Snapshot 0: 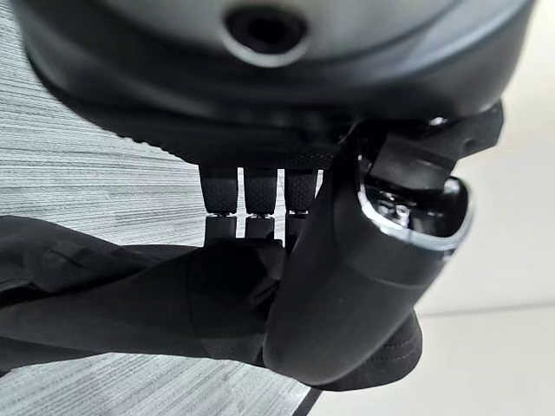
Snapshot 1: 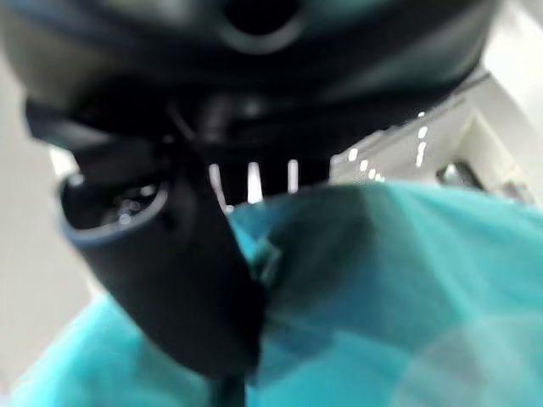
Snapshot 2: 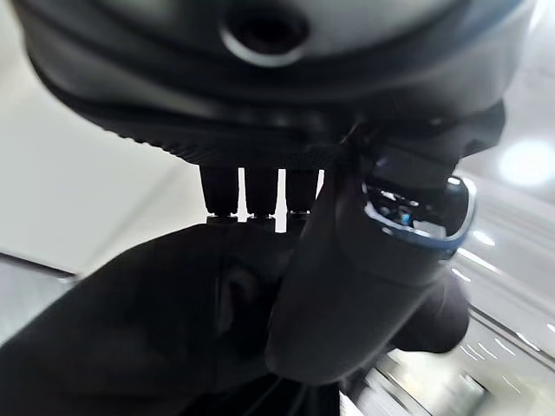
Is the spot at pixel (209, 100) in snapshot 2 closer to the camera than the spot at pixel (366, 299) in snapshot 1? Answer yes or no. yes
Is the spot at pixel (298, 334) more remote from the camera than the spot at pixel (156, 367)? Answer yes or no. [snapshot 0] no
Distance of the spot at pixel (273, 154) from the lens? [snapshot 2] 7.4 centimeters
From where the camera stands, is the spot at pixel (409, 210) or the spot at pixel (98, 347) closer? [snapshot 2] the spot at pixel (409, 210)
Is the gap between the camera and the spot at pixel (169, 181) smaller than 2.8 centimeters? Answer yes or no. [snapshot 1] no
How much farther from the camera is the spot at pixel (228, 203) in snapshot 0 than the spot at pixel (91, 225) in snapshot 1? 8.6 centimeters
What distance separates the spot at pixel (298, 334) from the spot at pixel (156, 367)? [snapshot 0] 65.9 centimeters
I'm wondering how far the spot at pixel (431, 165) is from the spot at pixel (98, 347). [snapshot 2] 11.4 centimeters
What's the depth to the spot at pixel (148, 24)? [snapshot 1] 4.2 centimeters
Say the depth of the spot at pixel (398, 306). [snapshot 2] 6.4 centimeters
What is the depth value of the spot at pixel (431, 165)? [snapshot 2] 5.8 centimeters
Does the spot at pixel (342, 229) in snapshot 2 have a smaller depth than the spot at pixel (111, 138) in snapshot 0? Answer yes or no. yes
